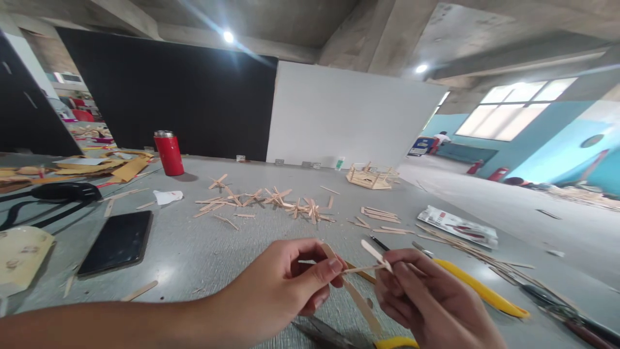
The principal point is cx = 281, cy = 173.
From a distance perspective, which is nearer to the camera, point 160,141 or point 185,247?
point 185,247

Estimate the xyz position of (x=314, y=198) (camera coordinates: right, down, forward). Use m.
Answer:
(0.120, 0.122, 0.576)

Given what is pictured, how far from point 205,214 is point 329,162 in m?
0.732

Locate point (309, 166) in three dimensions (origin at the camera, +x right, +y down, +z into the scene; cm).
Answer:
(16.1, -5.4, 90.4)

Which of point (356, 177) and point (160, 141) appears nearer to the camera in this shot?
point (160, 141)

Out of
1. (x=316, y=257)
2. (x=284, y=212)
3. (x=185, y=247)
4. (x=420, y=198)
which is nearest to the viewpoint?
(x=316, y=257)

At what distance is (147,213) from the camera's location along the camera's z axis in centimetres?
39.0

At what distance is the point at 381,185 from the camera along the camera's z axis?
0.728 meters

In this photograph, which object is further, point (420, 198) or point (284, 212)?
point (420, 198)

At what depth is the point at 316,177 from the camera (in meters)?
0.774

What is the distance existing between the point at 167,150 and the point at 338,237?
0.649 meters

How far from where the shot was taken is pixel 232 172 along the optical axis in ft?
2.362

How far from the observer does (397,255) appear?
0.168 m

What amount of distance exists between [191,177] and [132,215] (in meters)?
0.272

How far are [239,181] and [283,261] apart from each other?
0.522 m

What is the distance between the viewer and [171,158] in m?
0.571

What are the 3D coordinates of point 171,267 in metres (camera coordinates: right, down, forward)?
(-0.195, 0.220, 0.275)

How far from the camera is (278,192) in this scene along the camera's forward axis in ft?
1.680

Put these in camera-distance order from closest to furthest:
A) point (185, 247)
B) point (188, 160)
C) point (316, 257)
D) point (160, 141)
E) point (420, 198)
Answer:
1. point (316, 257)
2. point (185, 247)
3. point (160, 141)
4. point (420, 198)
5. point (188, 160)

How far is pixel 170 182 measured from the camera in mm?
569

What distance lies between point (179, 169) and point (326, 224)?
0.595 m

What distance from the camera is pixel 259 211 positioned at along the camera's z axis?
18.17 inches

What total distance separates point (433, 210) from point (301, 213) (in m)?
0.492
